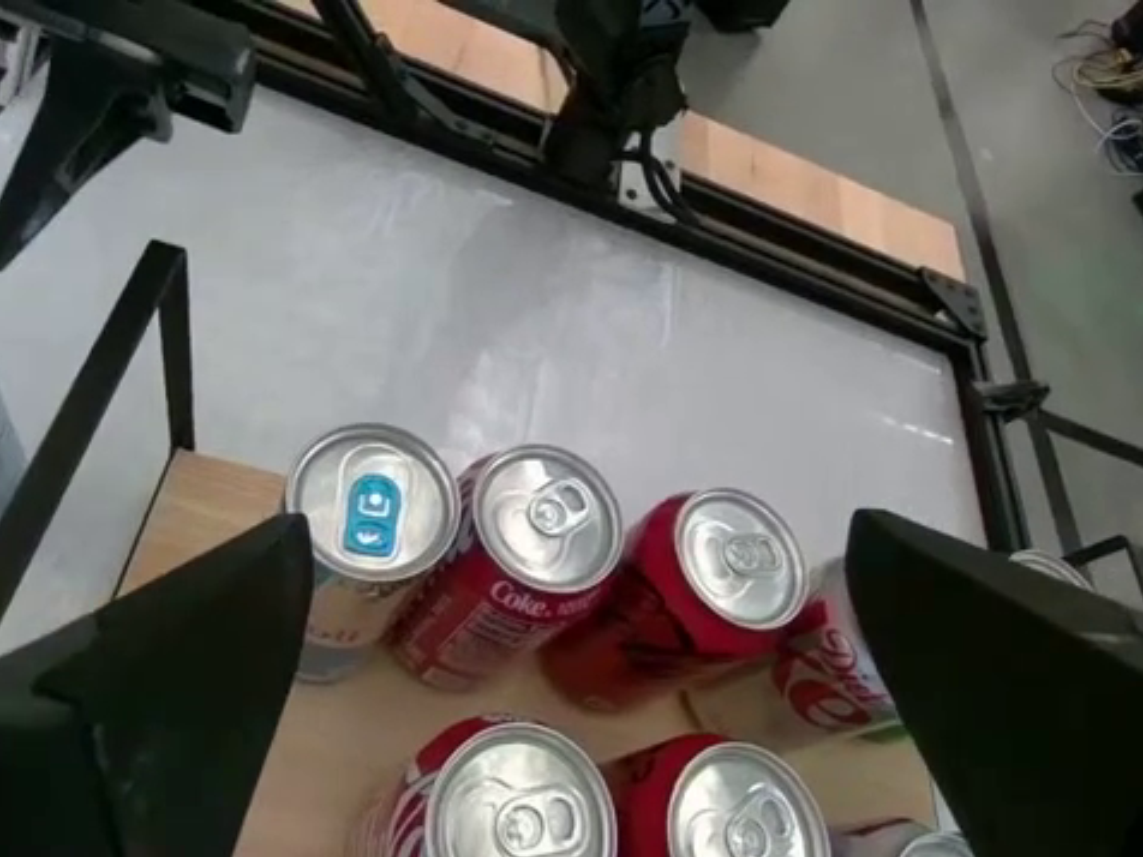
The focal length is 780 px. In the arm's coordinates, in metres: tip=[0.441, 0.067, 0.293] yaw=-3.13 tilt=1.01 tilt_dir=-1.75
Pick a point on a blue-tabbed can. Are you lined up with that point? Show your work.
Blue-tabbed can: at (373, 510)
Going straight down, the gripper lands at: (389, 785)
Error right in the image ~ -0.019 m
Error up in the image ~ 0.065 m
Image right, in the arm's axes = (cos(yaw), sin(yaw)) = (cos(-3.13), sin(-3.13)) = (-1.000, -0.012)
Image up, in the arm's axes = (-sin(yaw), cos(yaw)) = (0.012, -1.000)
Move = error right * image right + error up * image up = -0.019 * (-1.000, -0.012) + 0.065 * (0.012, -1.000) = (0.020, -0.065) m
New position = tip + move = (0.441, 0.067) + (0.020, -0.065) = (0.461, 0.002) m
Distance to move = sqrt(0.020**2 + (-0.065)**2) = 0.068 m
Lined up (within 0.02 m)? 0.068 >= 0.02, so no
